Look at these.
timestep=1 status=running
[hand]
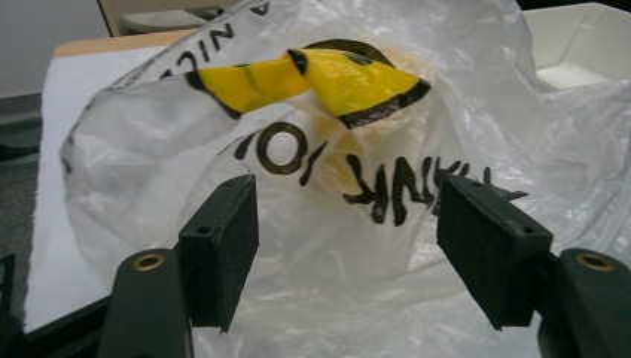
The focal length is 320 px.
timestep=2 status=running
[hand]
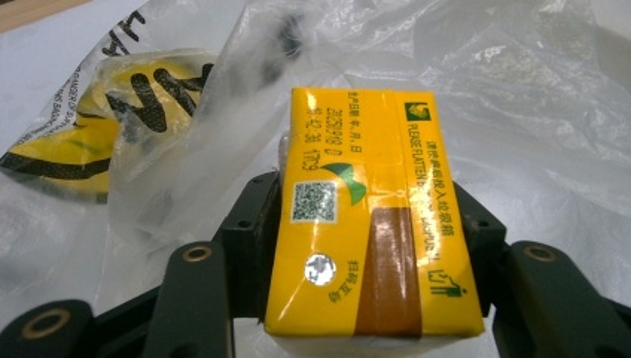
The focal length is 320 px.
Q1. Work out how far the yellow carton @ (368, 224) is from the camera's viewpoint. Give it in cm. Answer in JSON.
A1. {"value_cm": 8}

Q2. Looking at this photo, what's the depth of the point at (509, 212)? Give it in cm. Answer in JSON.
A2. {"value_cm": 18}

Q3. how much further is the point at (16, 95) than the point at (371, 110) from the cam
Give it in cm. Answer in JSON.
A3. {"value_cm": 15}

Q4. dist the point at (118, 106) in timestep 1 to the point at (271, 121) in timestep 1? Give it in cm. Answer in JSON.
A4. {"value_cm": 7}

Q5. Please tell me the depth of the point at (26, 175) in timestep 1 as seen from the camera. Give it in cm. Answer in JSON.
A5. {"value_cm": 105}

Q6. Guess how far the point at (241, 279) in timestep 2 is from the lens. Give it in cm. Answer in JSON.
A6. {"value_cm": 7}

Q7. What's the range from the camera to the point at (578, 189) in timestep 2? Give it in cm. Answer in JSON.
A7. {"value_cm": 18}

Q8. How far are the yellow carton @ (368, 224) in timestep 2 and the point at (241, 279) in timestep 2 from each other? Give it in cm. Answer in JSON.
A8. {"value_cm": 3}

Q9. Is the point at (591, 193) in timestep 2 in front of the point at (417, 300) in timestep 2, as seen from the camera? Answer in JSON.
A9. {"value": false}

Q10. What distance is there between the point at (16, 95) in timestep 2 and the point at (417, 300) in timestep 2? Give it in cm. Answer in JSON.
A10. {"value_cm": 31}

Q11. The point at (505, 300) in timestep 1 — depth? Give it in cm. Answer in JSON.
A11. {"value_cm": 7}

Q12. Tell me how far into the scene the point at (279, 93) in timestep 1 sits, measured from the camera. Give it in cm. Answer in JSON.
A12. {"value_cm": 13}

